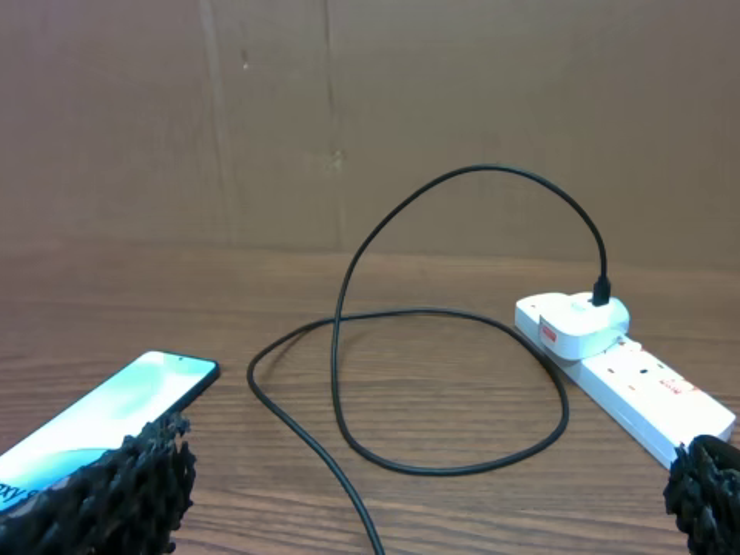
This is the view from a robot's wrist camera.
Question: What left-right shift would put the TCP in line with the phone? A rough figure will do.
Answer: left 22 cm

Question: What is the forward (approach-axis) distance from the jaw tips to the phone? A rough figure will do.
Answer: 24 cm

